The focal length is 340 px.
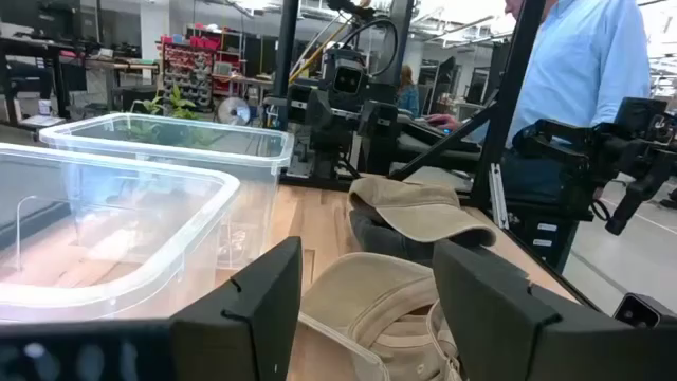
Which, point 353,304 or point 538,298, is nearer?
point 538,298

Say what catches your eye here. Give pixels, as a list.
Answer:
- blue shirt (587, 74)

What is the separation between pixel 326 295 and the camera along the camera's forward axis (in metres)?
0.33

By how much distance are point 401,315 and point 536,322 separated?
0.27 metres

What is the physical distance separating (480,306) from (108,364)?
72 mm

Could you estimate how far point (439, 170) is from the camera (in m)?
0.86

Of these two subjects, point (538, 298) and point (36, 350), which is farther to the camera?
point (538, 298)

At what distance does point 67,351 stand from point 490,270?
8.0 cm

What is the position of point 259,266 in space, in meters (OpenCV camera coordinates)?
(-0.020, 0.017, 0.083)

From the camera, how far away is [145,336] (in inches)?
1.38

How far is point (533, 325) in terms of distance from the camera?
0.06 m

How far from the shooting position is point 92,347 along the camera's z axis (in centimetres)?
3.5

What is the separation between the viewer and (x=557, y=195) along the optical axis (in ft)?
2.69

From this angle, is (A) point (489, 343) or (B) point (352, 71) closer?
(A) point (489, 343)

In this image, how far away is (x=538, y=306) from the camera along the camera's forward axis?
0.213 ft

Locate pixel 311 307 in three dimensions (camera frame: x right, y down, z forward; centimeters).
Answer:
(-2.8, 10.5, 31.8)

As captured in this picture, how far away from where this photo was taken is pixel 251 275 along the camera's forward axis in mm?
77

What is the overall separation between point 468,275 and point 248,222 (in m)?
0.35
